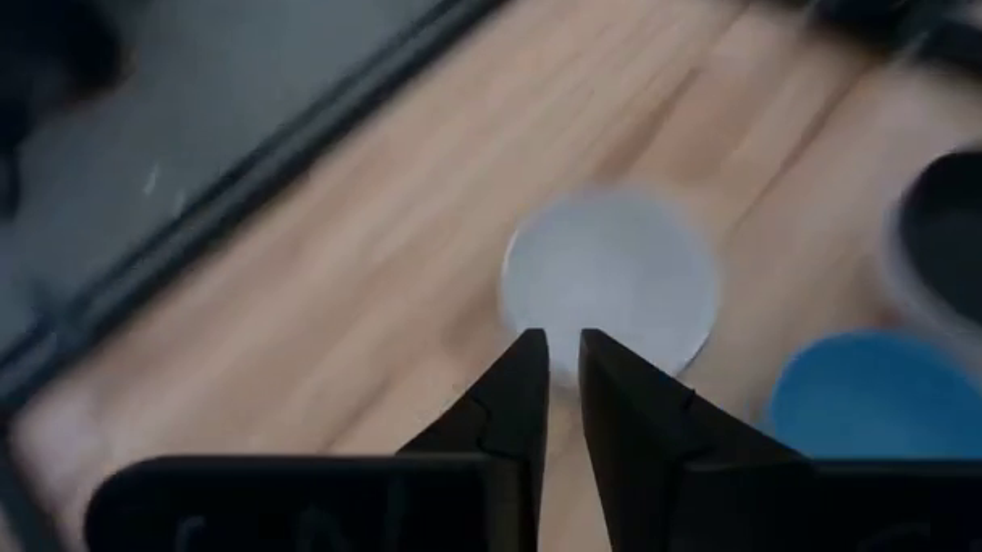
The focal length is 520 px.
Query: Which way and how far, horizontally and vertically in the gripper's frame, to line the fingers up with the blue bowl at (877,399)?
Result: 24.9cm to the right / 16.4cm down
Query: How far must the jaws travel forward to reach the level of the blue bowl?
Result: 22.5cm
